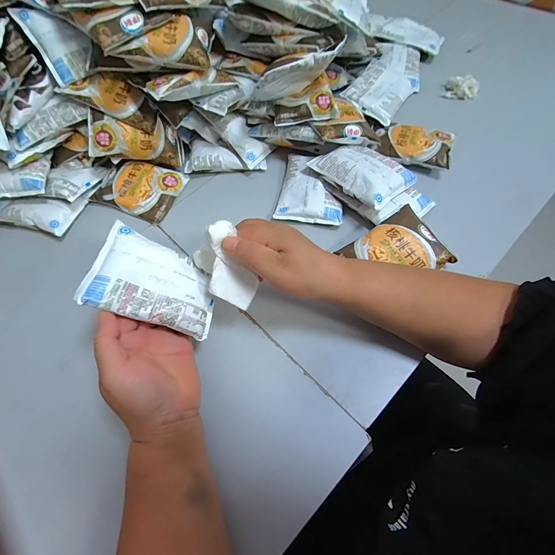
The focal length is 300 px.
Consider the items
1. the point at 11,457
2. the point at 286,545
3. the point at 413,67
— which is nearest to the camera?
the point at 286,545

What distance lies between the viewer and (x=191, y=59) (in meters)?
0.378

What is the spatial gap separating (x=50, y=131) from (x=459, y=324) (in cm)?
58.0

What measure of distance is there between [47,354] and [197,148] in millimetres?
365

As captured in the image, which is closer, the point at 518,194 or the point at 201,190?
the point at 201,190

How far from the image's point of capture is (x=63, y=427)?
0.353 meters

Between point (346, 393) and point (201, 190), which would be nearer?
point (346, 393)

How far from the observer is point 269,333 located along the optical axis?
36.3 centimetres

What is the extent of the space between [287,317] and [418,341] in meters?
0.149

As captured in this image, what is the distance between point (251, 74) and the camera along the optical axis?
1.463 ft

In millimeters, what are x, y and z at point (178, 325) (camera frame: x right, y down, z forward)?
(-101, 49, 304)

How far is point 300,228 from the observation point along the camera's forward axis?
17.00 inches

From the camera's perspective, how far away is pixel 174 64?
0.382 m

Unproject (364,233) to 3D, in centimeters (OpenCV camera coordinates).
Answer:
(12.2, -6.3, 41.9)

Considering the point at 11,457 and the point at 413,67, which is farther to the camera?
the point at 413,67

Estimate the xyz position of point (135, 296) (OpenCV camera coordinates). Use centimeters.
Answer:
(-13.8, 1.9, 29.0)

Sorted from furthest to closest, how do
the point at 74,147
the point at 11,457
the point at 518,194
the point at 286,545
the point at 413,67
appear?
the point at 518,194 → the point at 413,67 → the point at 74,147 → the point at 11,457 → the point at 286,545

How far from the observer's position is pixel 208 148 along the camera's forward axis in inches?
18.72

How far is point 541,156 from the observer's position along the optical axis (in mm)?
791

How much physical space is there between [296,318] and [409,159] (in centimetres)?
30.1

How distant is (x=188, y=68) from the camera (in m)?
0.387

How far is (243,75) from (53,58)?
0.825 feet

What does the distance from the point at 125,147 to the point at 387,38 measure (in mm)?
545
